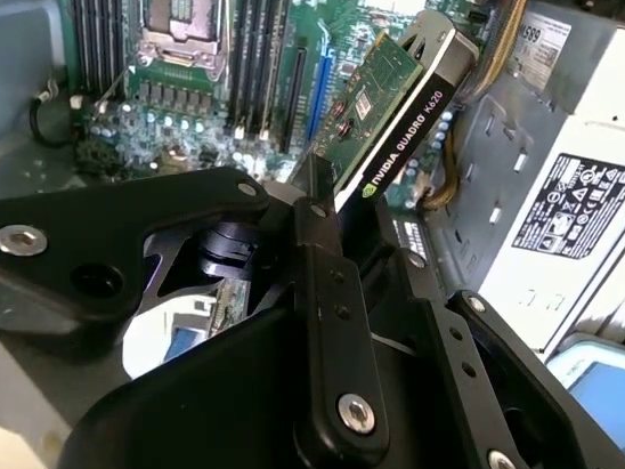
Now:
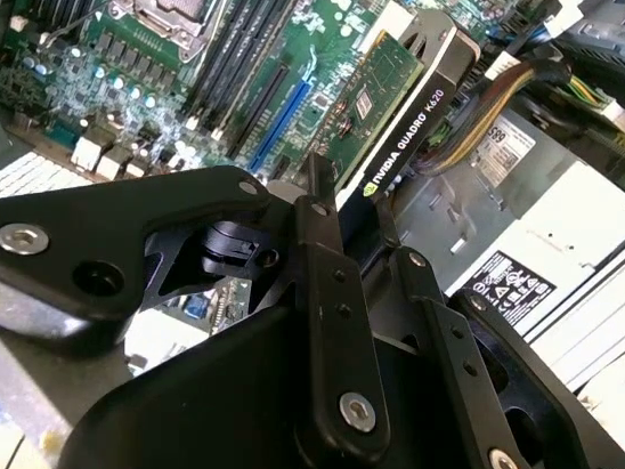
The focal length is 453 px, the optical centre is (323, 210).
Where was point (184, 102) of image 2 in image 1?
[227, 116]
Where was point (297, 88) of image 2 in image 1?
[320, 65]
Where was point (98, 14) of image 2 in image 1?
[132, 68]
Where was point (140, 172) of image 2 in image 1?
hidden
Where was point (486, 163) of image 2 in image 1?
[528, 68]
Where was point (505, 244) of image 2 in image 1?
[566, 145]
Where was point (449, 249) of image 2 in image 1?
[513, 168]
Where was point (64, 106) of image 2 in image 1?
[134, 157]
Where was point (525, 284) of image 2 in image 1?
[604, 179]
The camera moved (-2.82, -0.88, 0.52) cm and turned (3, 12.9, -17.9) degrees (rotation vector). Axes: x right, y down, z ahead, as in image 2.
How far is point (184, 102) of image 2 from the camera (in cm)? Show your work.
Match in image 1: (227, 116)
Lens distortion: small
Without the rotation = (227, 116) rotated by (-3, -12.9, 17.9) degrees = (150, 92)
Disparity in x = 150 - 184 = -34 px
Pixels from centre = 150 - 323 = -173 px
Depth = (focal length * move right - pixels from centre * move ahead) / disparity = (453 * (-2.82) - (-173) * 0.52) / (-34) = (-1277.46 - (-89.96)) / (-34) = -1187.5 / (-34) = 34.9 cm
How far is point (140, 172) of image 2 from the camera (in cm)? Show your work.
Match in image 1: hidden, so can't triangulate
Estimated depth ~ 37.2 cm
